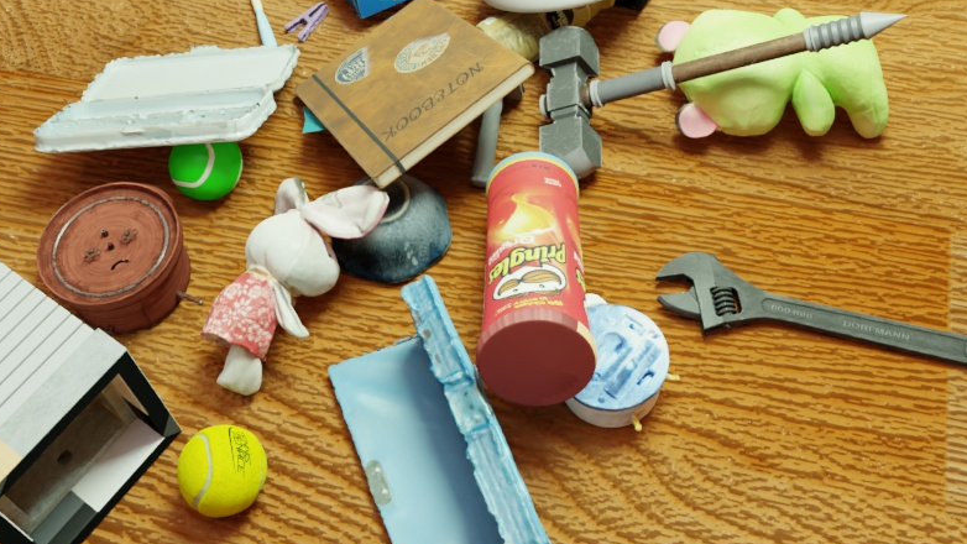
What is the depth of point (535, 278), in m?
0.848
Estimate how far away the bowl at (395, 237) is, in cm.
98.8
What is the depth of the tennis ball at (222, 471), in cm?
85.0
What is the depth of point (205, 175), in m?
0.994
